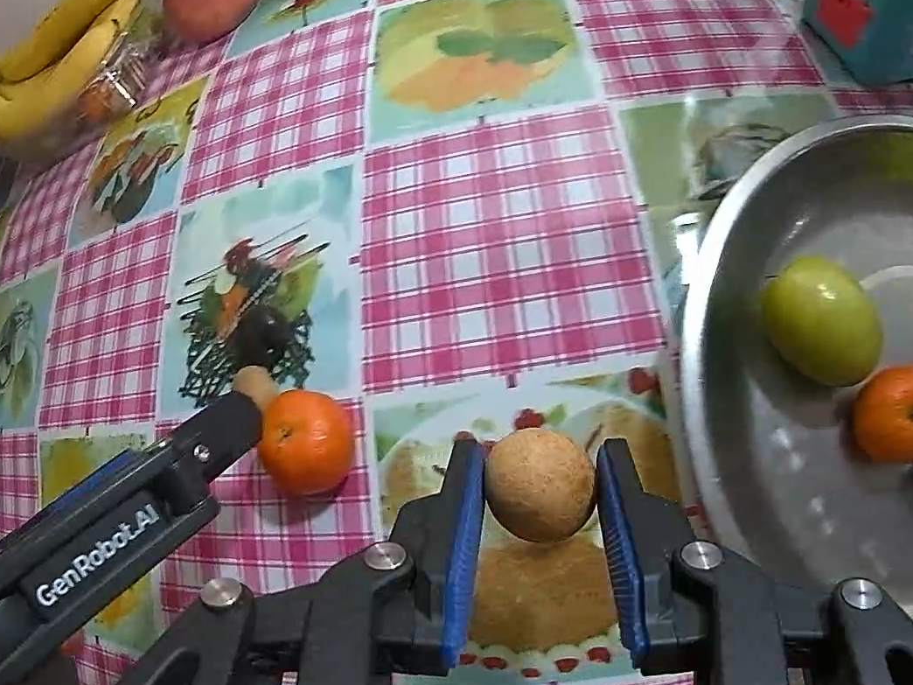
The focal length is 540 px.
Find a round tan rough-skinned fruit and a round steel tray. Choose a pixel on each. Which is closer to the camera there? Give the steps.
Round tan rough-skinned fruit: at (540, 485), depth ≈ 11.2 cm
Round steel tray: at (721, 260), depth ≈ 17.8 cm
Compare the depths: 11.2 < 17.8
Answer: round tan rough-skinned fruit
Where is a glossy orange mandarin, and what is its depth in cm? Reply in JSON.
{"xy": [306, 441], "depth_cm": 17.5}
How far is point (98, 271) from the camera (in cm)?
25.7
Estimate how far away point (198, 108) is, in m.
0.288
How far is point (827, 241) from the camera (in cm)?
20.4
